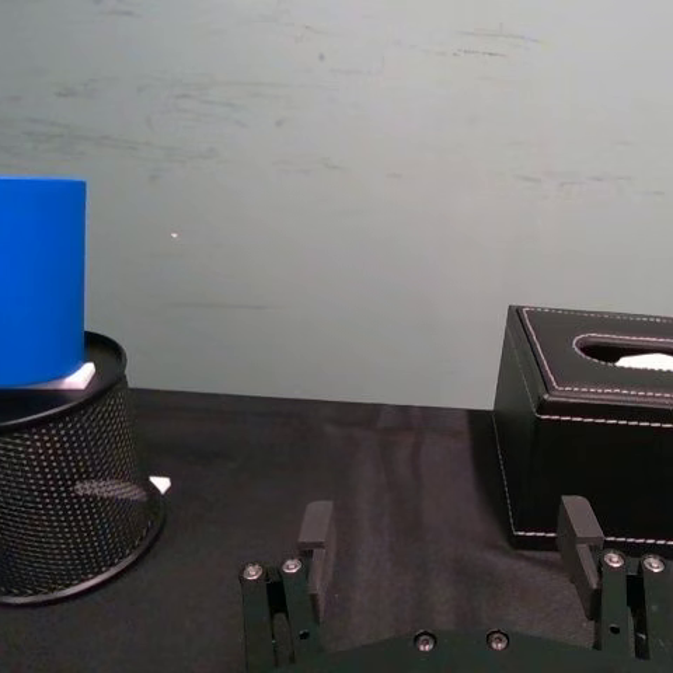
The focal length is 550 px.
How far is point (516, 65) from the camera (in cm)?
60.0
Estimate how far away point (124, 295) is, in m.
0.704
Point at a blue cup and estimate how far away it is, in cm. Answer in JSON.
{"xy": [21, 225], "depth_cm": 20.0}
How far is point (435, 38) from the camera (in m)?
0.589
